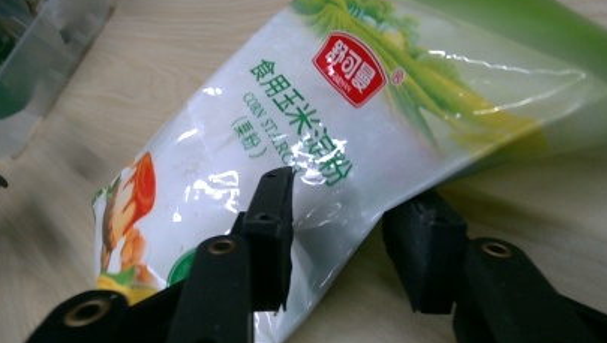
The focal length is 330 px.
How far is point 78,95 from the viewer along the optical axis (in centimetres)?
33.9

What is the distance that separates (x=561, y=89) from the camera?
90mm

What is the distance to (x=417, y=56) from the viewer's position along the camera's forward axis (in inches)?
3.68

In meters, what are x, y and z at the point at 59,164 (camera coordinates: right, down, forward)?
(-0.224, -0.007, 0.298)

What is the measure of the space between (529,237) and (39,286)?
0.982 ft

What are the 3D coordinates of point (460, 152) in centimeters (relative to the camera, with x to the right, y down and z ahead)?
(4.1, -0.5, 8.4)

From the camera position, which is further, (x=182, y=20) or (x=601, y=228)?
(x=182, y=20)

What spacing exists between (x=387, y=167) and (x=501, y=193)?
0.154 feet

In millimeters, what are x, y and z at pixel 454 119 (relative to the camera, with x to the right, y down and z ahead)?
(40, -14, 85)

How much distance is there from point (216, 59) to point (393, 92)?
0.536 ft

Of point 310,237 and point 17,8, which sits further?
point 17,8

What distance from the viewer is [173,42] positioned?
268 millimetres

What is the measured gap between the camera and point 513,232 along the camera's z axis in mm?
102

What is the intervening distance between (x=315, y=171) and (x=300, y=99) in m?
0.030

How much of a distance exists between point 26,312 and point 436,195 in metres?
0.289

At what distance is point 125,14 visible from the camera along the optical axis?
0.359 metres

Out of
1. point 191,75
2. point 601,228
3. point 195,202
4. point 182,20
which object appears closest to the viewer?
point 601,228

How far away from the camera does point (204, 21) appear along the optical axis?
254mm

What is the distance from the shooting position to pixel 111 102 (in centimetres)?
28.9

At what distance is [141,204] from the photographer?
156 millimetres

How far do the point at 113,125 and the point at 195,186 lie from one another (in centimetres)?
18.0

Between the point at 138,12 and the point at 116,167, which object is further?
the point at 138,12

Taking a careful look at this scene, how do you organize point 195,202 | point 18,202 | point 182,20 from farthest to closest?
point 18,202 > point 182,20 > point 195,202
